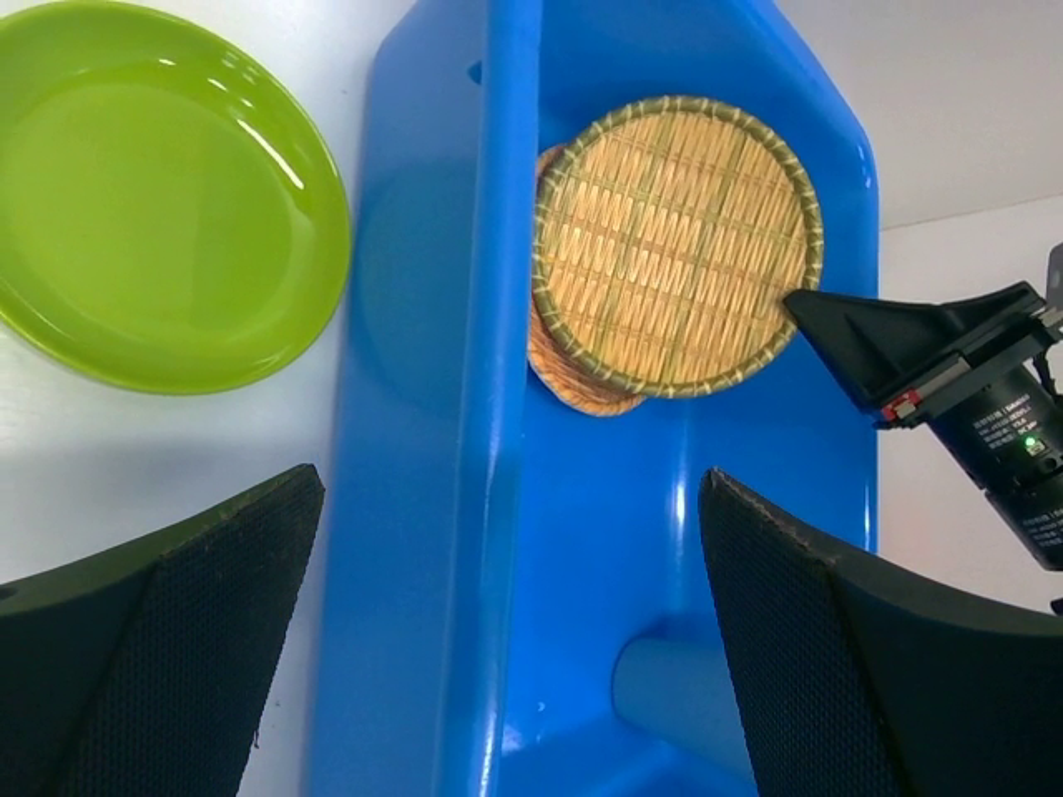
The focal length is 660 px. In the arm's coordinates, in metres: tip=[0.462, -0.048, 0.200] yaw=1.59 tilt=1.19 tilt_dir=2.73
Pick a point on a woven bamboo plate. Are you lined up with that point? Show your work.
Woven bamboo plate: at (676, 215)
Spot straight below the gripper: (210, 480)
Error right in the image ≈ 0.224 m
Error up in the image ≈ 0.161 m
Image right, in the arm's axes = (cos(yaw), sin(yaw)) = (cos(1.59), sin(1.59)) = (-0.019, 1.000)
Image up, in the arm's axes = (-sin(yaw), cos(yaw)) = (-1.000, -0.019)
Move = error right × image right + error up × image up = 0.224 × (-0.019, 1.000) + 0.161 × (-1.000, -0.019) = (-0.165, 0.221) m
New position = tip + move = (0.462, -0.048) + (-0.165, 0.221) = (0.297, 0.173) m
Distance to move = √((-0.165)² + 0.221²) = 0.276 m
Lined up (within 0.02 m)? 0.276 ≥ 0.02, so no
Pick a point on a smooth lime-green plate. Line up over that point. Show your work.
Smooth lime-green plate: at (175, 224)
Spot straight below the gripper: (210, 480)
Error right in the image ≈ -0.024 m
Error up in the image ≈ 0.103 m
Image right, in the arm's axes = (cos(yaw), sin(yaw)) = (cos(1.59), sin(1.59)) = (-0.019, 1.000)
Image up, in the arm's axes = (-sin(yaw), cos(yaw)) = (-1.000, -0.019)
Move = error right × image right + error up × image up = -0.024 × (-0.019, 1.000) + 0.103 × (-1.000, -0.019) = (-0.103, -0.026) m
New position = tip + move = (0.462, -0.048) + (-0.103, -0.026) = (0.359, -0.074) m
Distance to move = √((-0.103)² + (-0.026)²) = 0.106 m
Lined up before the move (within 0.02 m)? 0.106 ≥ 0.02, so no
